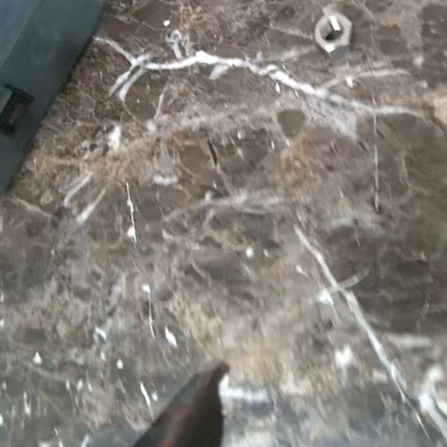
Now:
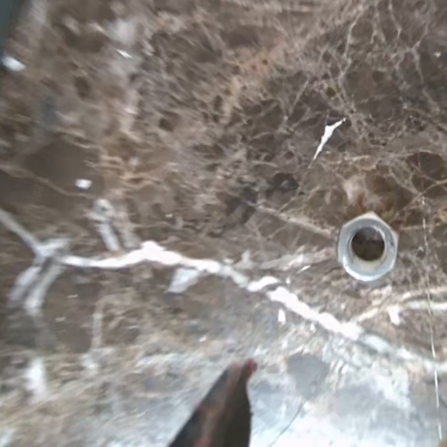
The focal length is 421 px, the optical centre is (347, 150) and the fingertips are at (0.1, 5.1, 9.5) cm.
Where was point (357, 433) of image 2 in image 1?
[321, 157]
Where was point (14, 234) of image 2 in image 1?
[119, 54]
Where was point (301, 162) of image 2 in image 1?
[298, 0]
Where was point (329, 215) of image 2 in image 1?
[313, 27]
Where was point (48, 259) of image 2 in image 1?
[137, 66]
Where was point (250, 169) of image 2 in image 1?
[267, 6]
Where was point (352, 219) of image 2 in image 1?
[323, 21]
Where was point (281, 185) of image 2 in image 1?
[285, 13]
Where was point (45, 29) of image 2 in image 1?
out of view
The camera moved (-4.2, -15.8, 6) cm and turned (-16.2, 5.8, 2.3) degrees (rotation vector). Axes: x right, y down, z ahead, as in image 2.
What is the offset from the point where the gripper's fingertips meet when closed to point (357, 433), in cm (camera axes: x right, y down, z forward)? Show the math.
Same point in image 1: (321, 157)
Lens distortion: small
With the camera's turn undone = (321, 157) rotated by (16.2, -5.8, -2.3) degrees = (274, 37)
Parallax in y = 37 - 433 = -396 px
Pixels from centre = 37 - 150 = -113 px
Depth = (focal length × move down - pixels from centre × move ahead) / parallax = (421 × (-15.8) - (-113) × 6) / (-396) = (-6651.8 - (-678)) / (-396) = -5973.8 / (-396) = 15.1 cm
Right of the camera ≈ 0.4 cm
Down from the camera ≈ 9.5 cm
From the fingertips = (right, down, depth) - fingertips = (0.4, 9.5, 15.1) - (0.1, 5.1, 9.5) = (0.3, 4.4, 5.6) cm
If I closed now, would that point be between the fingertips? no
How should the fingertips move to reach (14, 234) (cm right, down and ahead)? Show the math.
Same point in image 1: (119, 54)
Lens distortion: small
With the camera's turn undone = (119, 54) rotated by (16.2, -5.8, -2.3) degrees = (22, -84)
Parallax in y = -84 - 234 = -318 px
Pixels from centre = -84 - 150 = -234 px
Depth = (focal length × move down - pixels from centre × move ahead) / parallax = (421 × (-15.8) - (-234) × 6) / (-318) = (-6651.8 - (-1404)) / (-318) = -5247.8 / (-318) = 16.5 cm
Right of the camera ≈ -13.1 cm
Down from the camera ≈ 3.1 cm
From the fingertips = (right, down, depth) - fingertips = (-13.1, 3.1, 16.5) - (0.1, 5.1, 9.5) = (-13.2, -2.0, 7.0) cm
If I closed now, would that point be between the fingertips? no
